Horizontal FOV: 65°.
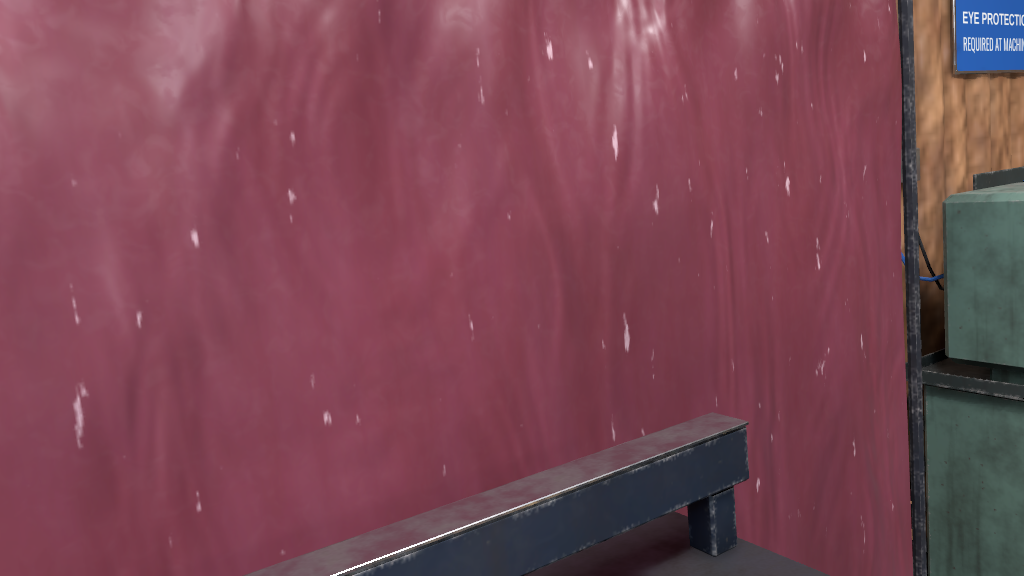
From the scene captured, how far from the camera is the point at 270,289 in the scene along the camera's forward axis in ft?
3.062

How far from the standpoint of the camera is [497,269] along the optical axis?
1104 mm

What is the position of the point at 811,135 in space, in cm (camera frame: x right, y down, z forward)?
(55.3, -28.2, 147.4)

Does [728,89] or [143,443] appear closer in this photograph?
[143,443]

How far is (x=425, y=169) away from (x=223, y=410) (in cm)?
39.0

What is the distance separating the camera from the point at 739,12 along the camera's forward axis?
1.349 meters

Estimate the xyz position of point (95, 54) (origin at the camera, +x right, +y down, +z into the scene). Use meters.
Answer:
(-0.430, -0.241, 0.824)

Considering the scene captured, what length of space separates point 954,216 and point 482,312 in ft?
5.359

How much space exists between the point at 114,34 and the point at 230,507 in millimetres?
535

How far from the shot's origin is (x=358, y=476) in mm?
1006

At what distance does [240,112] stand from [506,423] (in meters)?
0.541

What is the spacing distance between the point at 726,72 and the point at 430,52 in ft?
1.867

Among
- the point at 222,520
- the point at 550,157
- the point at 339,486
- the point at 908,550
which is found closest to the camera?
the point at 222,520

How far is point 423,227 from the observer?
3.449 feet

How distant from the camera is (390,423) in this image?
40.57 inches

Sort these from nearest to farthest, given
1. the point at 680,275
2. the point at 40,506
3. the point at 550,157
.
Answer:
the point at 40,506 → the point at 550,157 → the point at 680,275

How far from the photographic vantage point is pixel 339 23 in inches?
37.79

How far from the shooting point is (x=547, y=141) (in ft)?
3.738

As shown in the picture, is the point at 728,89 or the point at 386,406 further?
the point at 728,89

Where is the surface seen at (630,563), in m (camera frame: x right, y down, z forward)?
(0.132, 0.306, 0.888)

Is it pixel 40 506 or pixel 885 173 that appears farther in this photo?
pixel 885 173

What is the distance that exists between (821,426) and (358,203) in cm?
102.2

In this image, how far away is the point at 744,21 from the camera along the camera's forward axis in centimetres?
135.3
